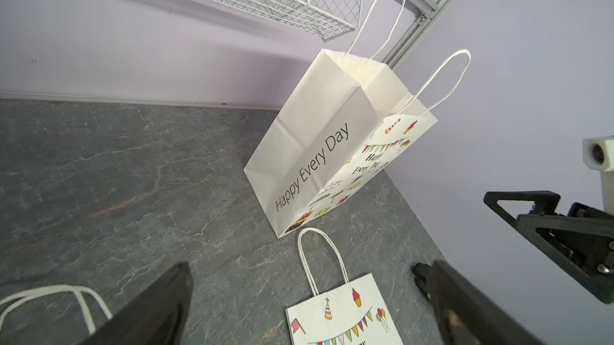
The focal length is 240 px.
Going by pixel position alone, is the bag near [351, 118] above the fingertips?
Yes
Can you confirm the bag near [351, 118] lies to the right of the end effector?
Yes
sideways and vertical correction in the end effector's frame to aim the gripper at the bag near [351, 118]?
6.0 centimeters right and 3.2 centimeters down
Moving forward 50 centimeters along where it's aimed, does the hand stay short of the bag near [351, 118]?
No
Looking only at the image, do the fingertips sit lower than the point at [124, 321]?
No
